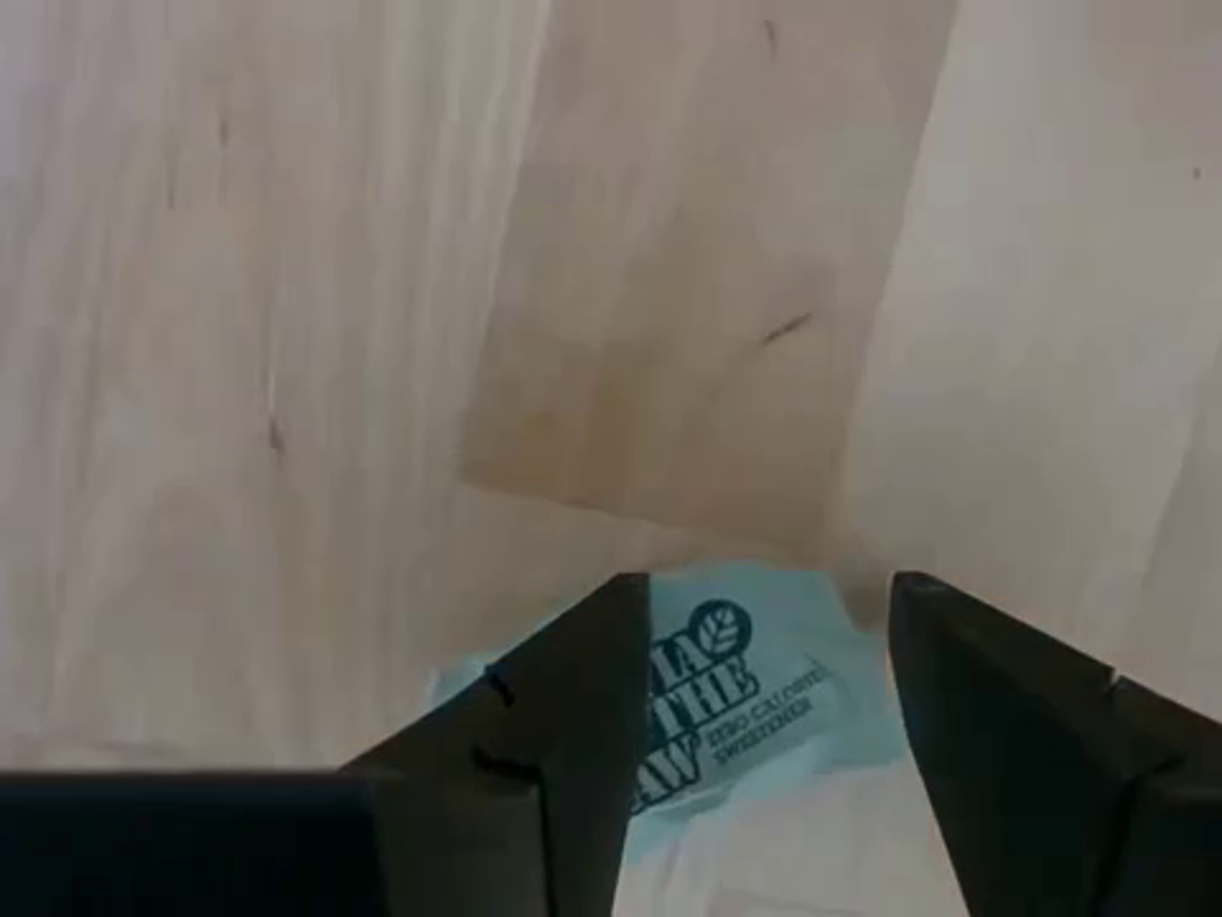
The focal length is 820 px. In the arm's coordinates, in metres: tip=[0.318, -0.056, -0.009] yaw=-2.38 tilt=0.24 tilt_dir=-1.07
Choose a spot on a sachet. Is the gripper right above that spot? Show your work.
Sachet: at (721, 694)
Going straight down, the gripper lands at: (766, 602)
Gap right in the image ≈ -0.007 m
Gap up in the image ≈ -0.010 m
Image right, in the arm's axes = (cos(yaw), sin(yaw)) = (cos(-2.38), sin(-2.38)) = (-0.724, -0.690)
Image up, in the arm's axes = (-sin(yaw), cos(yaw)) = (0.690, -0.724)
Move = gap right · image right + gap up · image up = -0.007 · (-0.724, -0.690) + (-0.010) · (0.690, -0.724) = (-0.002, 0.012) m
New position = tip + move = (0.318, -0.056) + (-0.002, 0.012) = (0.316, -0.044) m
Distance to move = √((-0.002)² + 0.012²) = 0.012 m
Lined up (within 0.02 m)? 0.012 < 0.02, so yes
